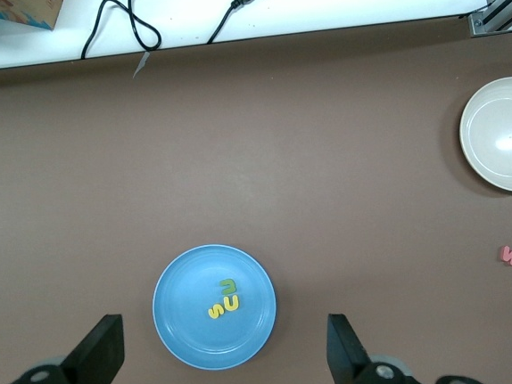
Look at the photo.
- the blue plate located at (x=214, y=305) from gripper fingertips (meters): 0.43
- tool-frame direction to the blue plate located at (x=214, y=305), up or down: down
